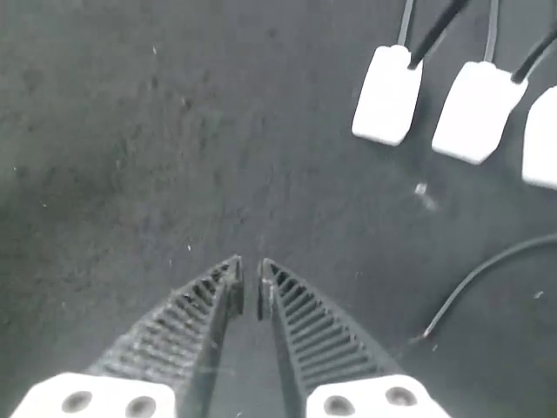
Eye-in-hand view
Of point (433,192) and point (476,391), which is a longer way from the camera?
Point (433,192).
Of point (373,305) and the blocks at (387,97), which is a longer way from the camera?
The blocks at (387,97).
Of point (14,312) and point (357,38), which is a longer way from the camera?
Point (357,38).
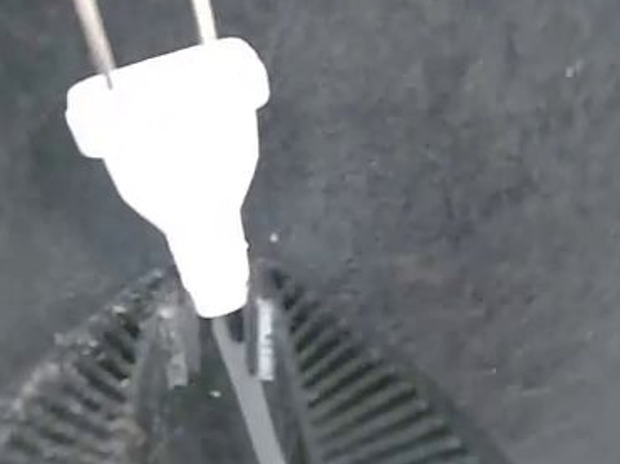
Of point (260,159) and point (421,458), which is a longer way from the camera?
Point (260,159).
Of point (475,164) and point (399,424), which is a longer way from the camera?
Point (475,164).
Of point (371,304) and the white two-prong plug at (173,139), which is a longer way from the camera?
Point (371,304).
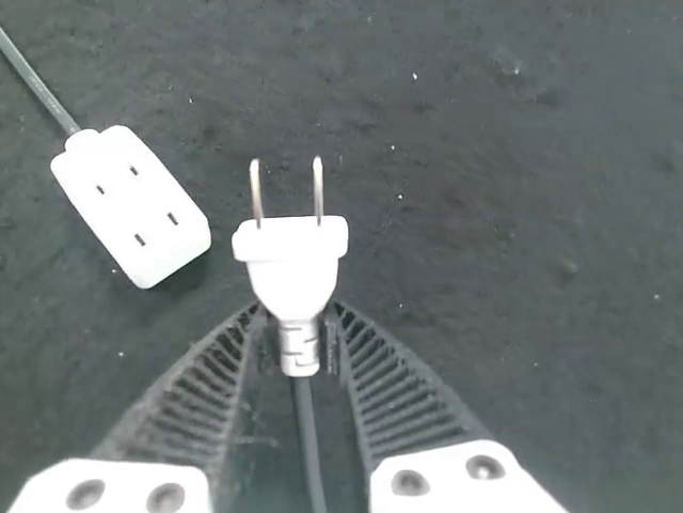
Of point (206,212) and the black table at (511,160), which is a longer way from the camera?
The black table at (511,160).
Of the socket at (129,203) and the plug at (290,257), which is a longer way from the camera?
The socket.
Of point (248,121) and point (310,308), which is a longer way from the camera?
Point (248,121).
